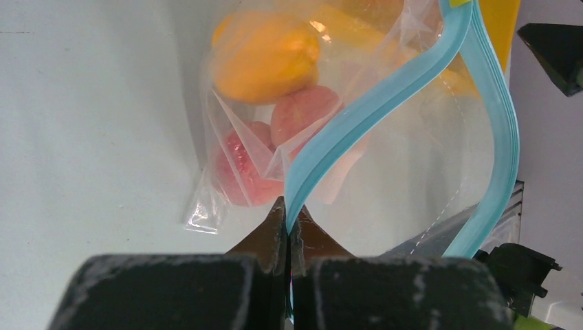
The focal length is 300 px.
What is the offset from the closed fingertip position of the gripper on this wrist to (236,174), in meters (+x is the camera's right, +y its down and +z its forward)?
(-0.047, -0.011, 0.102)

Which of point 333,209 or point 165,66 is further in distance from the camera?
point 333,209

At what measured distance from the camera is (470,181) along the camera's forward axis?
0.55m

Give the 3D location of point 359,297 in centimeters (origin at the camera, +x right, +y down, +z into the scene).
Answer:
(0.7, 1.4, 3.1)

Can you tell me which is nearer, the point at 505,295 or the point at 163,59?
the point at 163,59

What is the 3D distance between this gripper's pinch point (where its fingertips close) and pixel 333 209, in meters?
0.23

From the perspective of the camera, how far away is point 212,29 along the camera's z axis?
0.27 meters

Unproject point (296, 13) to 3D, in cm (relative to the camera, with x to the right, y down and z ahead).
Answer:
(0.3, -15.4, 29.9)

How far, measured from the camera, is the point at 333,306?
0.03 meters

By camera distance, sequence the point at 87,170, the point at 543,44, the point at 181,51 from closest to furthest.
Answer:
the point at 87,170
the point at 181,51
the point at 543,44

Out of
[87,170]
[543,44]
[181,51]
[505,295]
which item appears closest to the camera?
[87,170]

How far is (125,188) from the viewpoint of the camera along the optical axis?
24.6 centimetres

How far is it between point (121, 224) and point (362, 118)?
234 mm

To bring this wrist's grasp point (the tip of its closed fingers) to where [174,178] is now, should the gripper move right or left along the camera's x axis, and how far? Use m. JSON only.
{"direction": "left", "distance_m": 0.106}

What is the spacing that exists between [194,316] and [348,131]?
0.267 ft

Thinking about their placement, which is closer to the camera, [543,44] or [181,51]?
[181,51]

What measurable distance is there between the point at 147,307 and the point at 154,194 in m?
0.25

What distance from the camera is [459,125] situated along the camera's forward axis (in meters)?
0.50

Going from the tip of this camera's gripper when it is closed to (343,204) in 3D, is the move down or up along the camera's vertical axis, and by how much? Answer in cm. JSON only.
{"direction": "down", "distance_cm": 3.2}

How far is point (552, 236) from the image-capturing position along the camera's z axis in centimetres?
63.9

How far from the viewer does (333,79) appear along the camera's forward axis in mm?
343

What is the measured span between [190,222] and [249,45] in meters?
0.17

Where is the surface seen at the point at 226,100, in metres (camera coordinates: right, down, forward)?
(-0.061, -0.060, 0.271)

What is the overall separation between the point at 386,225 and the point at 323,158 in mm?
370

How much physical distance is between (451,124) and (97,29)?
0.49m

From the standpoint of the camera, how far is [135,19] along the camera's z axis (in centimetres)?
23.4

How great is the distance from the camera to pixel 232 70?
0.23m
